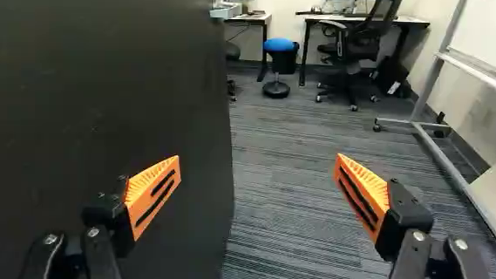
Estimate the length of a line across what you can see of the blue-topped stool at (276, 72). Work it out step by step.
True size ≈ 61.6 cm
Edge pixels: (273, 98), (282, 38)
Size in the image = √((282 − 273)² + (98 − 38)²) = 61 px
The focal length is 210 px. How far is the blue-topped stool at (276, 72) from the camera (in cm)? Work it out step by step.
Distance = focal length × true size / size in the image = 210 × 61.6 / 61 = 212.1 cm
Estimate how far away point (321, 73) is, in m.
2.952
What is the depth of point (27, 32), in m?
0.151
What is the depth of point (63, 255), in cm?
9.8
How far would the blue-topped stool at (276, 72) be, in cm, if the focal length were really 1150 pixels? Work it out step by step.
Distance = focal length × true size / size in the image = 1150 × 61.6 / 61 = 1161.3 cm
